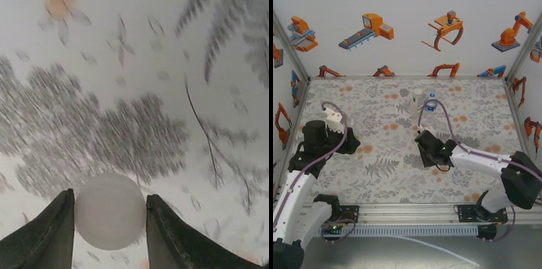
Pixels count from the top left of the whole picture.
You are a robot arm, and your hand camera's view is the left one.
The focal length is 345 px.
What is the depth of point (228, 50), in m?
0.169
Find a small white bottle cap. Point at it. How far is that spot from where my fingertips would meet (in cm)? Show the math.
Where the fingertips would meet: at (111, 201), depth: about 14.9 cm
Small white bottle cap: at (111, 210), depth: about 14.4 cm
Ahead = object depth - fingertip depth = 14.4 - 14.9 = -0.5 cm
Right of the fingertips: about 0.0 cm
Down from the fingertips: about 0.3 cm
Distance = sqrt(ahead^2 + right^2 + down^2) = sqrt((-0.5)^2 + 0.0^2 + 0.3^2) = 0.6 cm
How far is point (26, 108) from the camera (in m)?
0.180
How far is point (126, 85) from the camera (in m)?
0.175
